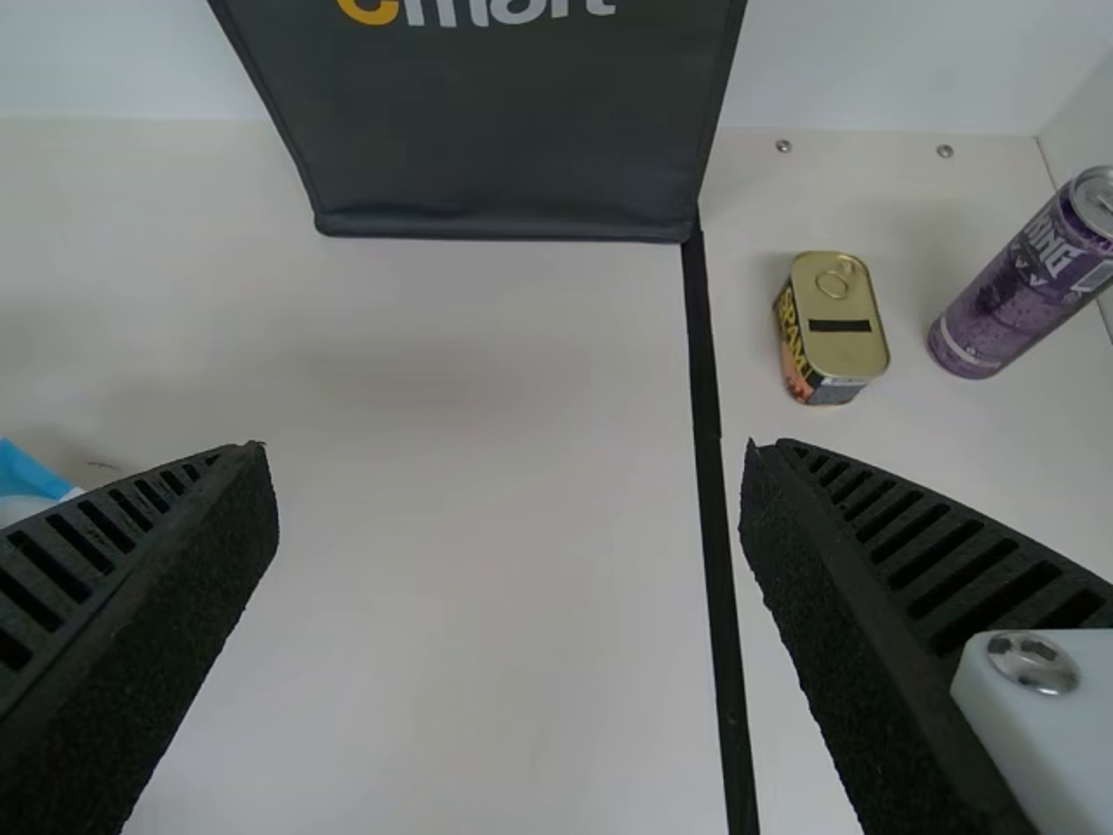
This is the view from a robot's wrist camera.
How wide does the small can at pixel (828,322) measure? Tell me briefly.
Roughly 6.6 centimeters.
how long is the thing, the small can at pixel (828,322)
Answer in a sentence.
It measures roughly 10.9 centimeters.
